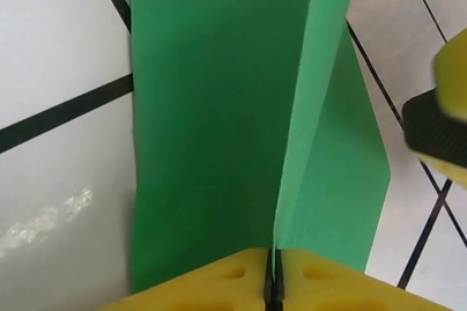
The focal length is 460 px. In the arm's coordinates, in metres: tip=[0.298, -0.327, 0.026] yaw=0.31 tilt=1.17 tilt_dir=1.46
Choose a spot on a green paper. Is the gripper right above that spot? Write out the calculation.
Green paper: pixel (261, 153)
Going straight down, the gripper lands at: (219, 280)
Error right in the image ≈ 0.006 m
Error up in the image ≈ 0.032 m
Image right, in the arm's axes = (cos(yaw), sin(yaw)) = (cos(0.31), sin(0.31)) = (0.952, 0.305)
Image up, in the arm's axes = (-sin(yaw), cos(yaw)) = (-0.305, 0.952)
Move = error right × image right + error up × image up = 0.006 × (0.952, 0.305) + 0.032 × (-0.305, 0.952) = (-0.004, 0.032) m
Goal = tip + move = (0.298, -0.327) + (-0.004, 0.032) = (0.294, -0.295) m
Length of the move = √((-0.004)² + 0.032²) = 0.032 m
Lined up (within 0.02 m)? 0.032 ≥ 0.02, so no
